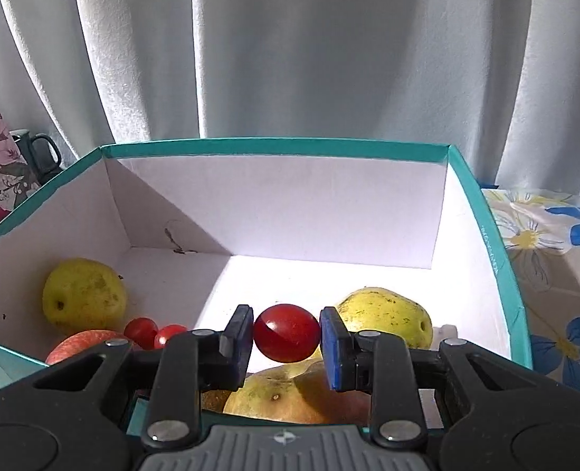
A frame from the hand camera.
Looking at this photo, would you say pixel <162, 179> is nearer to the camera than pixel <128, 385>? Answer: no
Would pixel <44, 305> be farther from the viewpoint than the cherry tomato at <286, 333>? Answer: yes
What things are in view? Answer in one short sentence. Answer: A black gripper holds a small round red fruit over a white box with a teal rim containing more fruit, with a grey curtain and a floral cloth around it.
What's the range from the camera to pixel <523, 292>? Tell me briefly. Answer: About 27.3cm.
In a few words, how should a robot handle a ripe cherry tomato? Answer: Gently, without squeezing hard.
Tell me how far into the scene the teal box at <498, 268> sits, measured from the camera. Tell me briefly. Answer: Approximately 15.2cm.
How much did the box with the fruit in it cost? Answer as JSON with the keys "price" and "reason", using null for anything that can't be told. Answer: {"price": null, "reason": "The photo doesn't show what the box cost."}
